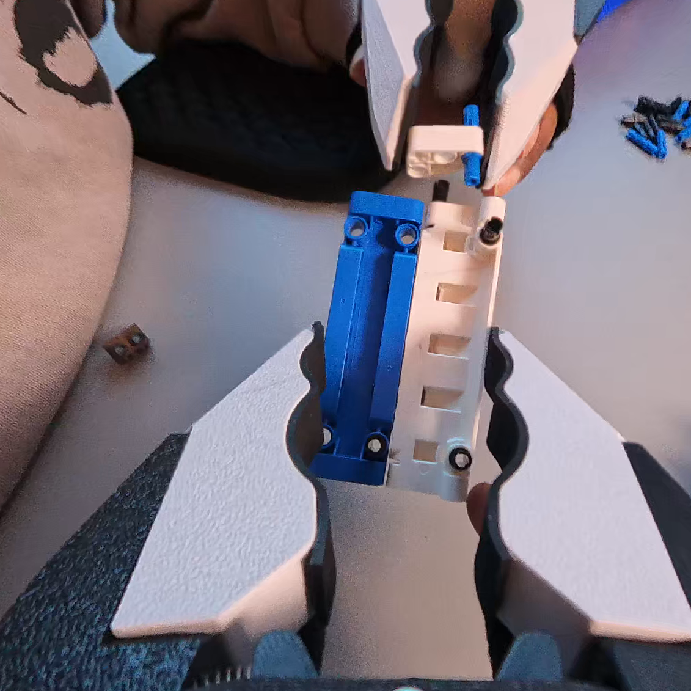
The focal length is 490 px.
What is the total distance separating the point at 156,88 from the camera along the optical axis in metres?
0.326

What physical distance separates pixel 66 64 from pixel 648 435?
1.020ft

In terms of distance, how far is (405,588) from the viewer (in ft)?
0.543

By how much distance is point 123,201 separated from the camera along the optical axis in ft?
0.931

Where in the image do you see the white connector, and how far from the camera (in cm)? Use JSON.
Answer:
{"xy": [444, 151], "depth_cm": 14.7}

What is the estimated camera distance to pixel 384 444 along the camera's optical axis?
13.9cm

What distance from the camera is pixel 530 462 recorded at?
0.082 meters

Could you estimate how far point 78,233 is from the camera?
248mm

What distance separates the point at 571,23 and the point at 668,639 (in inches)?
7.31

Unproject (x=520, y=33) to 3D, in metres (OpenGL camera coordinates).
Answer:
(0.059, 0.101, -0.161)

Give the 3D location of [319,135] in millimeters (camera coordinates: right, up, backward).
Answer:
(-11, 117, -294)

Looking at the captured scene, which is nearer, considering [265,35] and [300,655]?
[300,655]

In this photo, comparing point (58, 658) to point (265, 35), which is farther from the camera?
point (265, 35)

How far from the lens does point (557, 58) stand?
15.7cm

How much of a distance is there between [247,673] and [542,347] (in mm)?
191

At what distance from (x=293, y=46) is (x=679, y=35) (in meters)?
0.312

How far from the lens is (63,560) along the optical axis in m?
0.074

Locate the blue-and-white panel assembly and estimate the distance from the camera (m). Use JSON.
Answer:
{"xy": [409, 349], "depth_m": 0.144}
